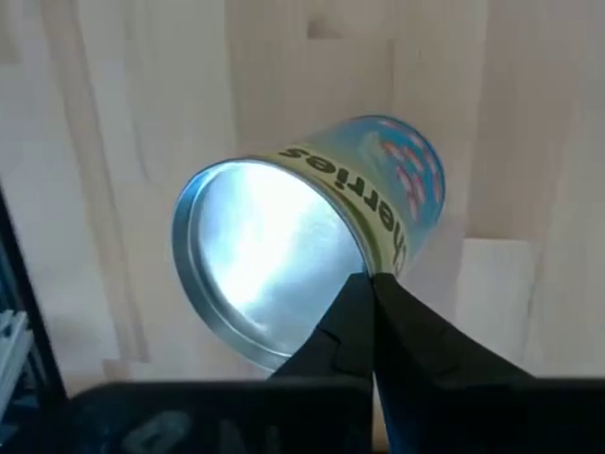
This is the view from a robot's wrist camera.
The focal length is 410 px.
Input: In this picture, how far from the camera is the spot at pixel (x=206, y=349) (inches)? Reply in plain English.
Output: 12.8 inches, roughly.
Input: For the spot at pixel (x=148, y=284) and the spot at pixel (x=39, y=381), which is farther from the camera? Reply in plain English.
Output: Probably the spot at pixel (x=39, y=381).
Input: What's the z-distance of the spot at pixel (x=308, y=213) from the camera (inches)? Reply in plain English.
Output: Estimated at 4.5 inches.
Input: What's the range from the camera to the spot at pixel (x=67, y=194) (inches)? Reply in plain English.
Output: Maybe 11.8 inches.
